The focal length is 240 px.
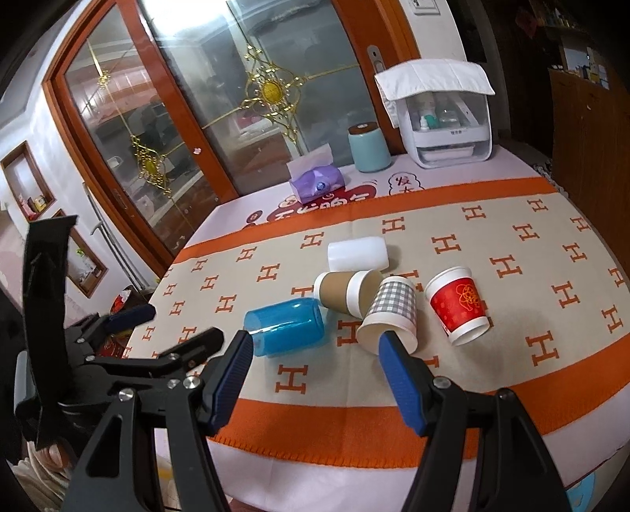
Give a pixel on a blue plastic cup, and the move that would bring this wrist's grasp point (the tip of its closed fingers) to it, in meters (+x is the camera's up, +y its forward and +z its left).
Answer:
[284,326], offset (-0.036, 0.183, 0.042)

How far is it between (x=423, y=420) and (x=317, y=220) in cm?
52.0

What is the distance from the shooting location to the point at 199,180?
3.073 ft

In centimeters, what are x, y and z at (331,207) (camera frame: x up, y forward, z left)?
(15.5, 57.3, -3.8)

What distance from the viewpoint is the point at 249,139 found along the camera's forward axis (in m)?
0.744

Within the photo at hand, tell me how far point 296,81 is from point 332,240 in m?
0.550

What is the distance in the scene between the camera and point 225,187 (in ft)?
2.860

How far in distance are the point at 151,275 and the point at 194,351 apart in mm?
1590

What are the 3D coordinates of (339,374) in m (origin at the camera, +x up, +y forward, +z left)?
(-0.131, 0.287, -0.030)

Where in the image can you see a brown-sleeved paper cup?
(347, 292)

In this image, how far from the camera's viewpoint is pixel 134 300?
1.203 metres

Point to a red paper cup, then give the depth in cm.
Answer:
(459,305), 23.0 cm

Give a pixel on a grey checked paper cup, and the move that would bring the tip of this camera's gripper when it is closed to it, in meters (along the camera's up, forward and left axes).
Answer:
(391,313), offset (-0.009, 0.118, -0.080)

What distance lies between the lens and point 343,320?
0.343m

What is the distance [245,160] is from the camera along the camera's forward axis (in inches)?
31.81

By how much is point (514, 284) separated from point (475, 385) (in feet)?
0.540

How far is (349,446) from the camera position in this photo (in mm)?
216

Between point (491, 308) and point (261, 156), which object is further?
point (261, 156)

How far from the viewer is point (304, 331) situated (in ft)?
1.025

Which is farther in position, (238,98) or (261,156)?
(261,156)

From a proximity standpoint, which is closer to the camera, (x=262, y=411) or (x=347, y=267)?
(x=262, y=411)

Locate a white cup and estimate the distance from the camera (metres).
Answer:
[357,254], 0.350 metres
